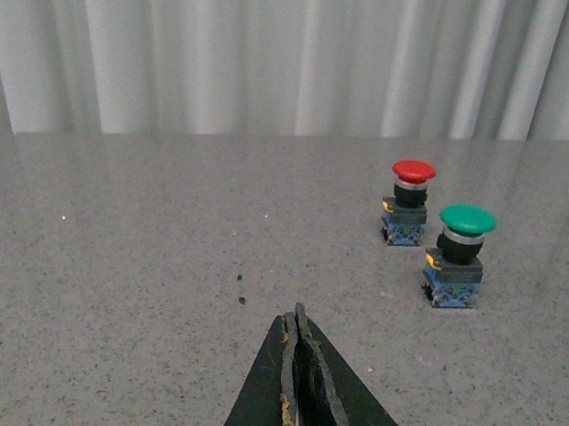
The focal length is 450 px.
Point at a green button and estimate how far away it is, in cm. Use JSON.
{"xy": [468, 221], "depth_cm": 31.9}
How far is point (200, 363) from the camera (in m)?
0.299
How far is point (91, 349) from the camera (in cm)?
31.0
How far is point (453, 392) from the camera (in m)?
0.277
